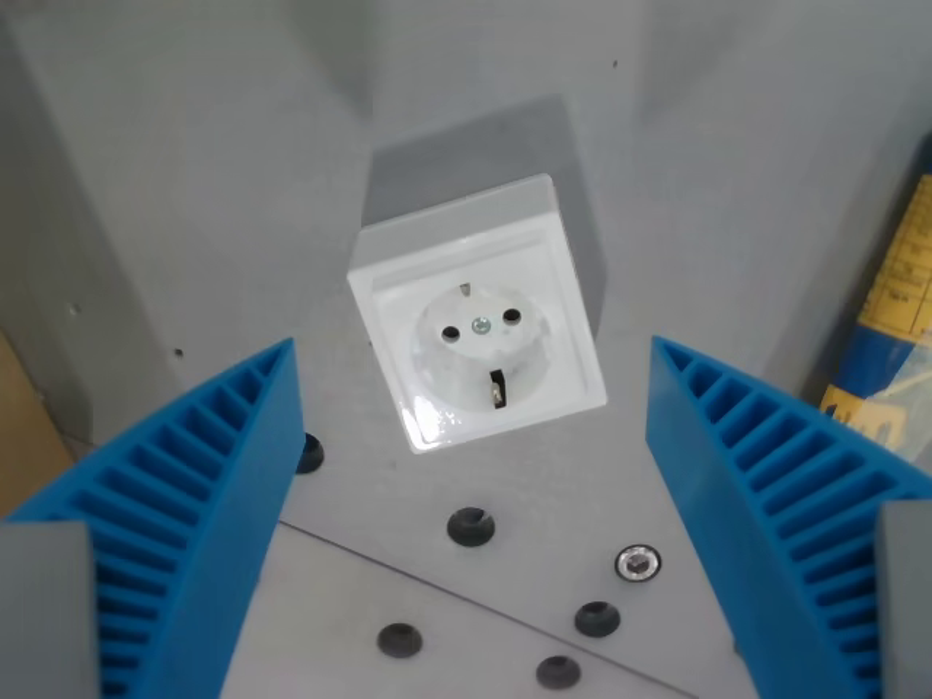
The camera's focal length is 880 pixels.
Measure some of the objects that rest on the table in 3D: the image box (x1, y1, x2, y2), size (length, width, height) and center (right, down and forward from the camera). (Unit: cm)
1. white power socket: [348, 175, 606, 453]; [6.1, 6.1, 4.9]; [0.5, -1.3, 27.0] cm

